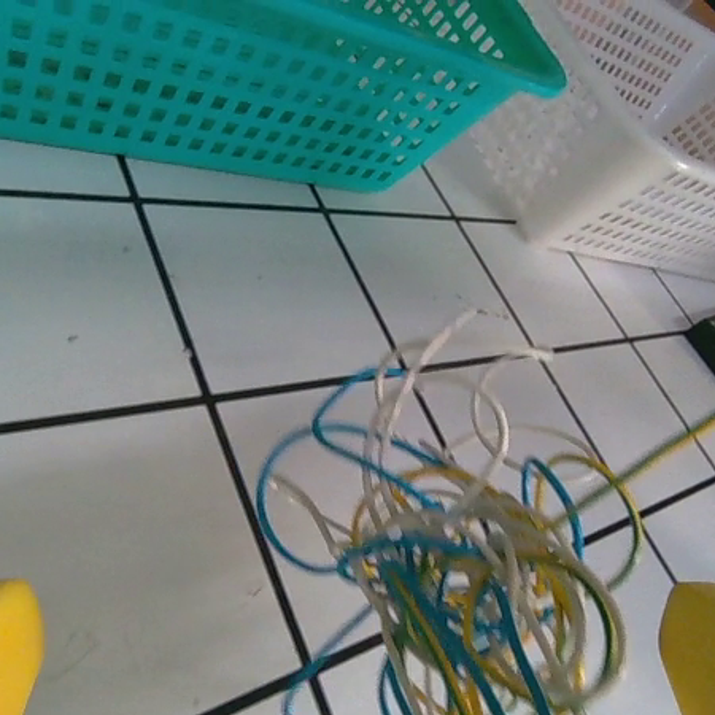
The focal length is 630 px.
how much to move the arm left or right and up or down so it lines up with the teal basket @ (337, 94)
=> 0.4 centimeters left, then 6.5 centimeters up
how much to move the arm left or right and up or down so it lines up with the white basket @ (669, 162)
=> 16.5 centimeters right, then 3.2 centimeters up
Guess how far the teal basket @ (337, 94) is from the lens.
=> 26.4 centimeters
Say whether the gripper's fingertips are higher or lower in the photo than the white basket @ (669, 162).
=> lower
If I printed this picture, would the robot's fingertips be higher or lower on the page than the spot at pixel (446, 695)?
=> higher
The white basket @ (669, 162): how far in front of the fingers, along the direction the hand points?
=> 26.7 centimeters
